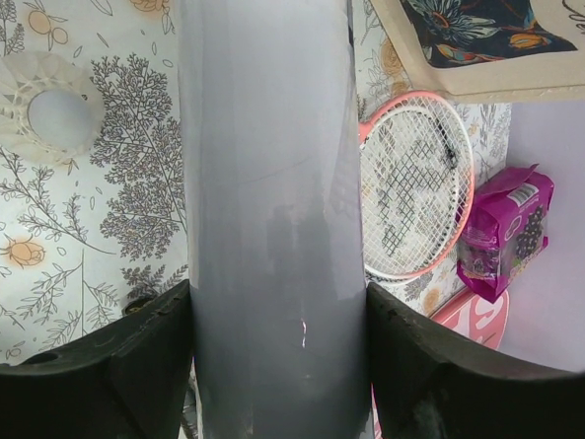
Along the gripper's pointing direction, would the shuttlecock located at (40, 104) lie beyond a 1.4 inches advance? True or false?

True

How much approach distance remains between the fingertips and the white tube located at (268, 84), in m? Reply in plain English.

Looking down the gripper's axis, the fingertips are behind the white tube located at (268, 84) by 0.017 metres.

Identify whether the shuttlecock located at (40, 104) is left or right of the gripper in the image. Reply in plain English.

With the gripper as reference, the shuttlecock located at (40, 104) sits to the left.

